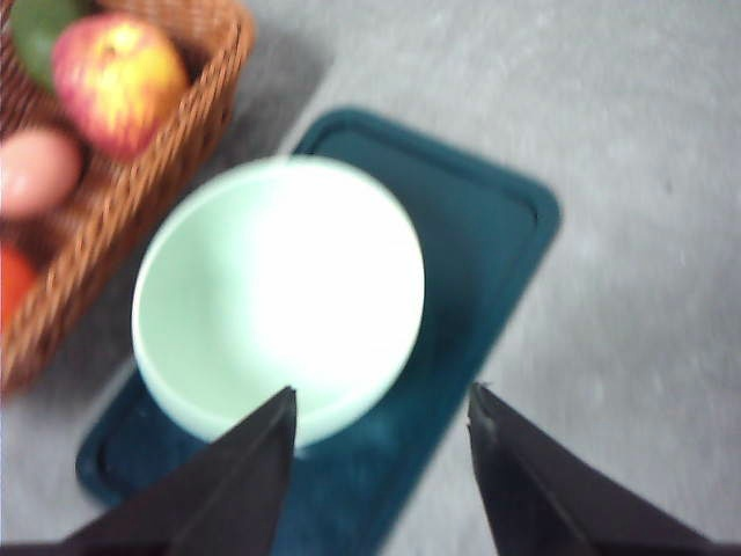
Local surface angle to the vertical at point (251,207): 28 degrees
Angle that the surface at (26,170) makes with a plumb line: 60 degrees
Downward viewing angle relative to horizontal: 69 degrees
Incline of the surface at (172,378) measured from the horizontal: 66 degrees
